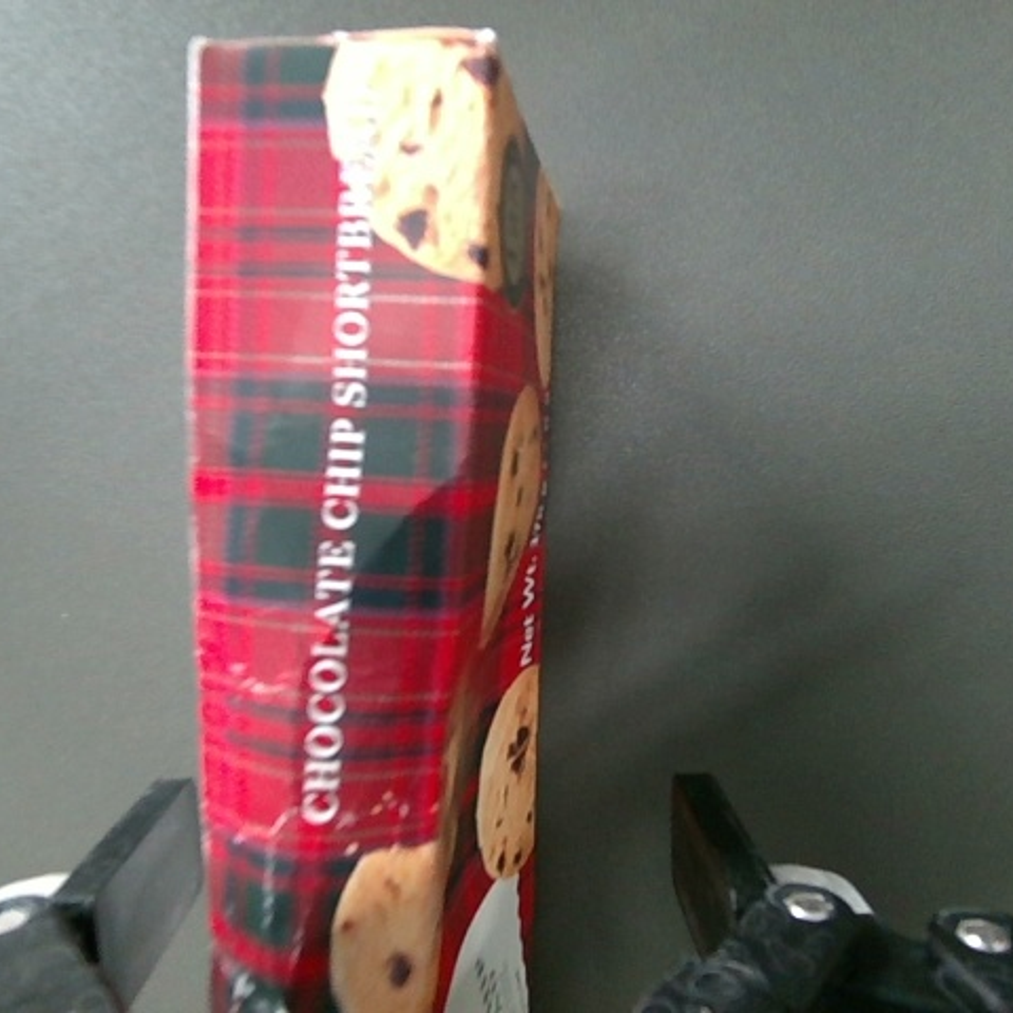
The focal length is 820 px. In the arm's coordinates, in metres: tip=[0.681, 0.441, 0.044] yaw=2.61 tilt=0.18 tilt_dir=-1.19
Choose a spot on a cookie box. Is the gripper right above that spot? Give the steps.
Cookie box: pixel (372, 209)
Going straight down, the gripper lands at: (428, 779)
Gap right in the image ≈ 0.007 m (measured in the arm's xy plane; from this camera angle, the point appears left of the landing spot)
Gap up in the image ≈ 0.092 m
Image right, in the arm's axes = (cos(yaw), sin(yaw)) = (cos(2.61), sin(2.61)) = (-0.862, 0.507)
Image up, in the arm's axes = (-sin(yaw), cos(yaw)) = (-0.507, -0.862)
Move = gap right * image right + gap up * image up = 0.007 * (-0.862, 0.507) + 0.092 * (-0.507, -0.862) = (-0.053, -0.076) m
Target = tip + move = (0.681, 0.441) + (-0.053, -0.076) = (0.628, 0.365) m
Distance to move = sqrt((-0.053)^2 + (-0.076)^2) = 0.093 m
Lined up (within 0.02 m)? 0.093 >= 0.02, so no
